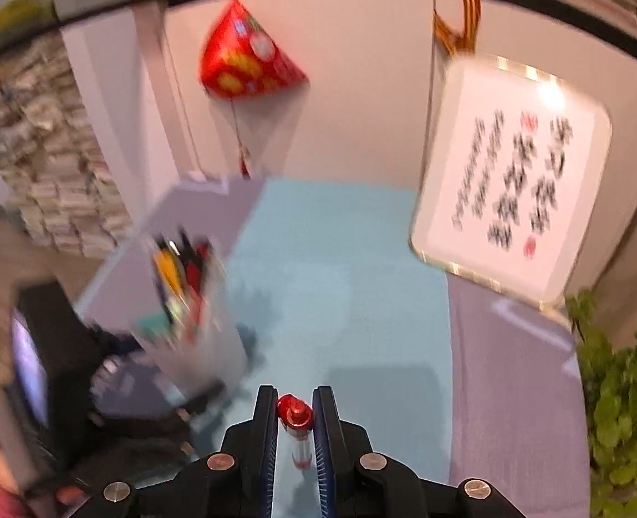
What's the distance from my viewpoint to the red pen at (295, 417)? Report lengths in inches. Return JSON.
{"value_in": 4}
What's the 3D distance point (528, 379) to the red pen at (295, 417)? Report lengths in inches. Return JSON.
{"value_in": 11}
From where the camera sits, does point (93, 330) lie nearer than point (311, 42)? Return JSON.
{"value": true}
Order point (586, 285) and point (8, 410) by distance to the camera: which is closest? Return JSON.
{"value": "point (8, 410)"}
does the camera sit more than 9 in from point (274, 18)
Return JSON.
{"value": true}
